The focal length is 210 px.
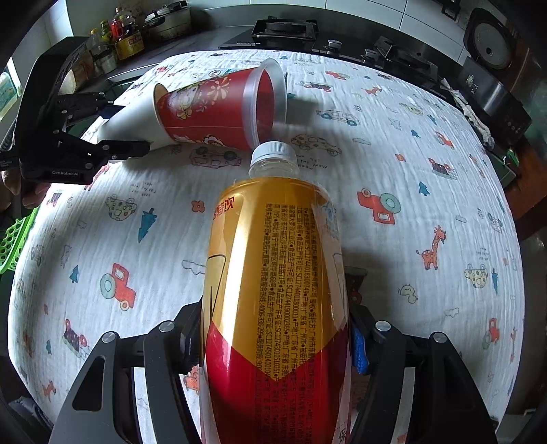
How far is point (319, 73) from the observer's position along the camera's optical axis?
28.6 centimetres

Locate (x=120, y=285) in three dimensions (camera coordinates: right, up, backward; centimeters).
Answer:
(-12.8, -4.4, -13.8)

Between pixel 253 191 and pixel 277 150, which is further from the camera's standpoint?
pixel 277 150

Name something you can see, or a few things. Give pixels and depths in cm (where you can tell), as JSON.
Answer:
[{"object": "gold-and-red drink bottle", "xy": [274, 273], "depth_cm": 7.1}, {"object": "green basket", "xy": [14, 239]}]

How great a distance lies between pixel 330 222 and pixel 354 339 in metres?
0.051

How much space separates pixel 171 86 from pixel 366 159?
0.339 m

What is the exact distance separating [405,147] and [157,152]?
0.295 metres

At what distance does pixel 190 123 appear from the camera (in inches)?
5.79

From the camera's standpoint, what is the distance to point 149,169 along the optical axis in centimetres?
18.7

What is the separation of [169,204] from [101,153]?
8.2 cm

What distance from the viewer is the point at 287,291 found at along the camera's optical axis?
0.069 meters

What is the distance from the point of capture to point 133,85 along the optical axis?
0.298 metres

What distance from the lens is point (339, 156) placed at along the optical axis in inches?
7.58

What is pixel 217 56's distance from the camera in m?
0.337

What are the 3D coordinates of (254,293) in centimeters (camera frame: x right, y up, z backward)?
(-0.6, -2.1, -6.9)

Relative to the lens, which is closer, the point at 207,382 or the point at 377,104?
the point at 207,382

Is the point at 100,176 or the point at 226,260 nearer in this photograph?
the point at 226,260

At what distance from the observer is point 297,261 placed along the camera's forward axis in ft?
0.242
